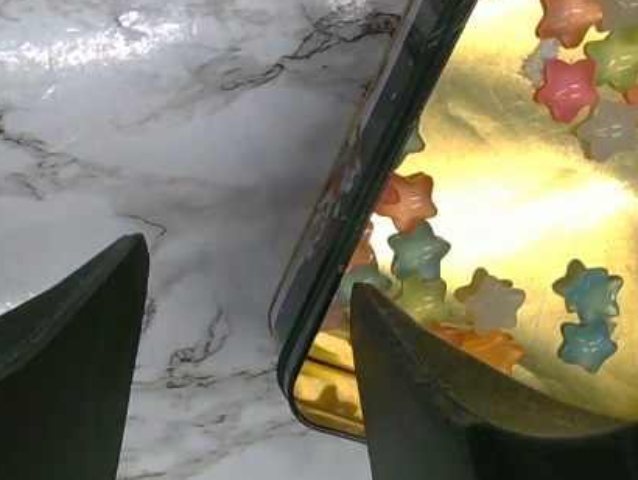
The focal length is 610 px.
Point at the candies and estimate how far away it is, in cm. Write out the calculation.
Location: (616, 60)
Opposite edges: (608, 35), (631, 88)
Size in pixels = sqrt((631 - 608)^2 + (88 - 35)^2) = 58 px
True size: about 2.0 cm
Depth = focal length * true size / size in pixels = 610 * 2.0 / 58 = 21.0 cm
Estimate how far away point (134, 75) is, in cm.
19.4
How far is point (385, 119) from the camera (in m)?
0.166
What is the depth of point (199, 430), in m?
0.228
